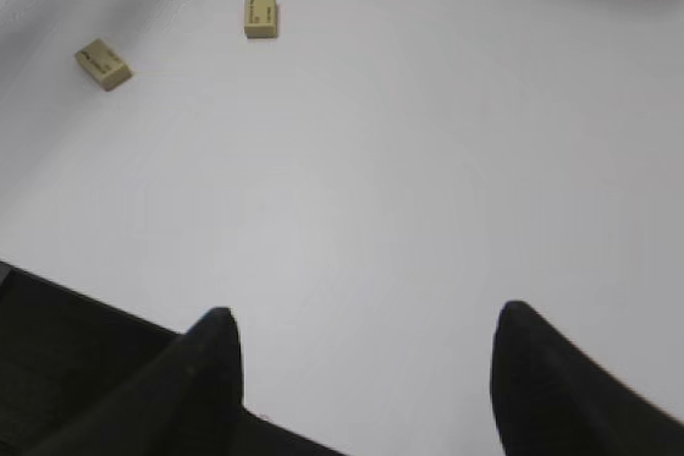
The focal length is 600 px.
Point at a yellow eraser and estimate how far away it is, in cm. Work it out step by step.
Location: (95, 58)
Opposite edges: (87, 47), (120, 82)
Size in the image = √((120 - 87)² + (82 - 47)²) = 48 px
Real size ≈ 3.3 cm
Depth = focal length × real size / size in the image = 600 × 3.3 / 48 = 41.2 cm
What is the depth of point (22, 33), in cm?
42.4
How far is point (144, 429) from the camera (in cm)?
7.7
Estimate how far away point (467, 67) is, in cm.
41.5
